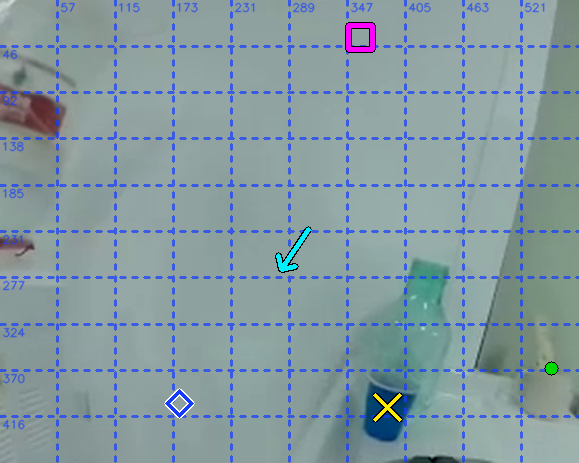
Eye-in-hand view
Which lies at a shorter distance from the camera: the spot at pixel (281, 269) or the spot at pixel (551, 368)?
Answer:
the spot at pixel (551, 368)
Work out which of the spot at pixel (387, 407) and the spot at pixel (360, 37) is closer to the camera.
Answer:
the spot at pixel (387, 407)
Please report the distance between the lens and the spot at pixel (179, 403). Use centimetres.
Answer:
74.9 centimetres
